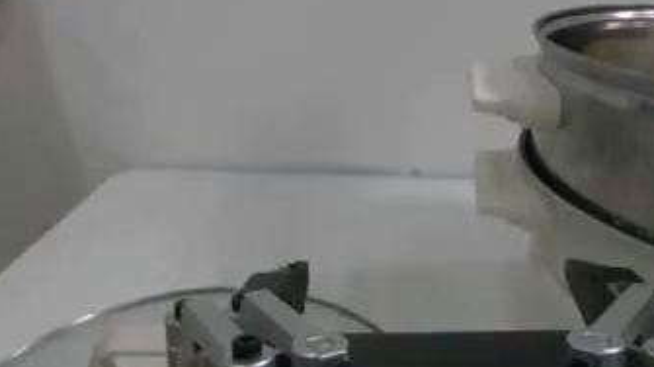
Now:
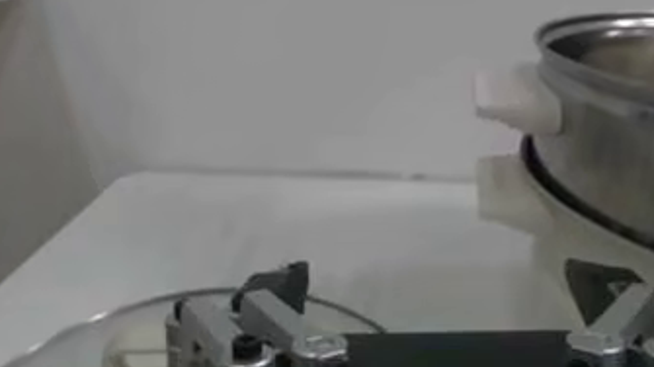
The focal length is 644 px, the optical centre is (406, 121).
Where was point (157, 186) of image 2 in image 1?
[149, 183]
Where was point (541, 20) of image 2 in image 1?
[540, 12]
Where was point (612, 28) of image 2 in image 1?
[612, 20]
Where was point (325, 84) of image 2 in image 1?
[319, 80]
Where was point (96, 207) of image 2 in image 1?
[87, 205]
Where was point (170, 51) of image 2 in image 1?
[162, 47]
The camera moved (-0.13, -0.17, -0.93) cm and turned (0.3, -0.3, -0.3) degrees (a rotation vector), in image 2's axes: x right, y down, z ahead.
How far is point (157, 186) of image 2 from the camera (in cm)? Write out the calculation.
Match in image 1: (149, 183)
Lens distortion: small
Without the rotation = (149, 183) rotated by (-0.3, 0.3, 0.3) degrees = (152, 185)
Parallax in x = 152 - 157 = -5 px, too small to triangulate
Depth by eye ≈ 68.4 cm
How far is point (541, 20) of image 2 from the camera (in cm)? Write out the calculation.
Match in image 1: (540, 12)
Lens distortion: small
Without the rotation = (540, 12) rotated by (-0.3, 0.3, 0.3) degrees = (544, 16)
Parallax in y = 16 - 20 = -4 px, too small to triangulate
Depth by eye ≈ 66.4 cm
